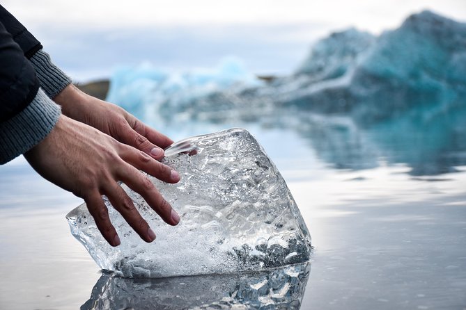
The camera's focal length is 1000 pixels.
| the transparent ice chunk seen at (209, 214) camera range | 1060 millimeters |
